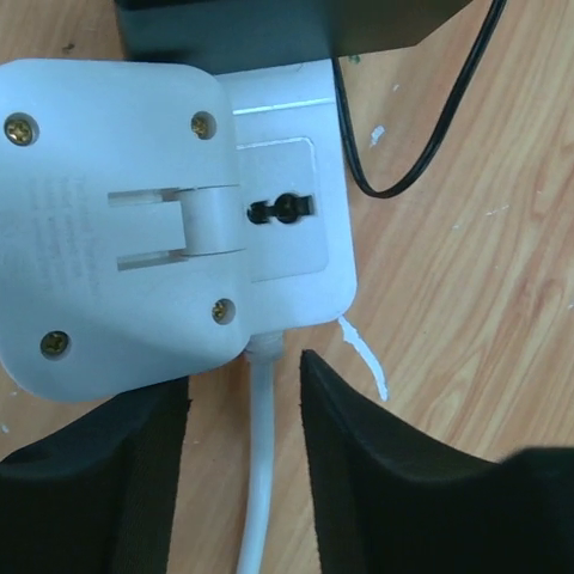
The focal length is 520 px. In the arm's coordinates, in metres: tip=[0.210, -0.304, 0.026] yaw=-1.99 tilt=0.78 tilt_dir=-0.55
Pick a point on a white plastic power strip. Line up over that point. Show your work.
White plastic power strip: pixel (127, 154)
Spot straight below the gripper: (239, 354)
Offset right in the picture: about -0.028 m
Offset up in the picture: about 0.049 m
Picture right, in the arm's axes = (cos(yaw), sin(yaw)) = (cos(-1.99), sin(-1.99)) = (-0.407, -0.913)
Picture up, in the arm's axes = (-sin(yaw), cos(yaw)) = (0.913, -0.407)
Move = offset right * picture right + offset up * picture up = -0.028 * (-0.407, -0.913) + 0.049 * (0.913, -0.407) = (0.056, 0.006) m
New position = tip + move = (0.210, -0.304) + (0.056, 0.006) = (0.266, -0.298) m
Length of the move = sqrt(0.056^2 + 0.006^2) = 0.056 m
Lined up already (within 0.02 m)? 0.056 >= 0.02, so no
